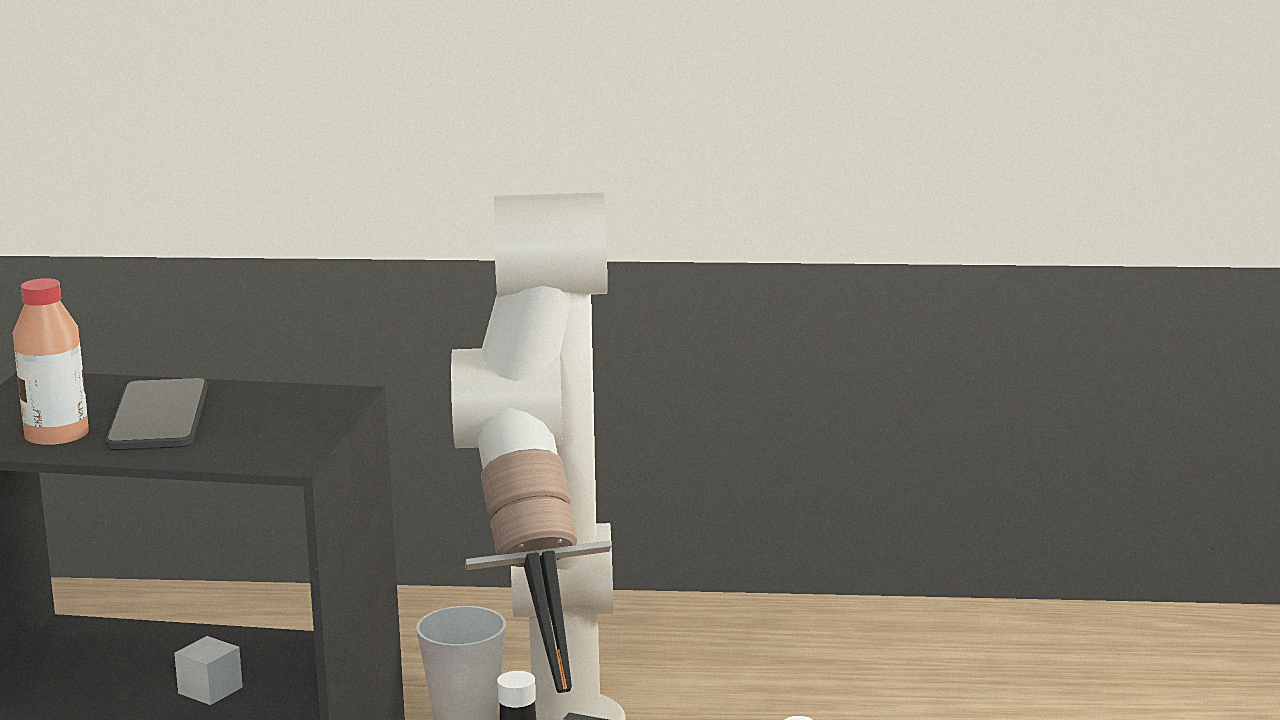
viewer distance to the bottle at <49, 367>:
188 cm.
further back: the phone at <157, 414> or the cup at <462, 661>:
The cup.
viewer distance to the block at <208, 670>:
196 cm.
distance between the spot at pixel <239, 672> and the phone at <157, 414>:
23 cm.
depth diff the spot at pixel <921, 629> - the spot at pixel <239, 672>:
63 cm.
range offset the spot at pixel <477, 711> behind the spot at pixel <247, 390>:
39 cm.
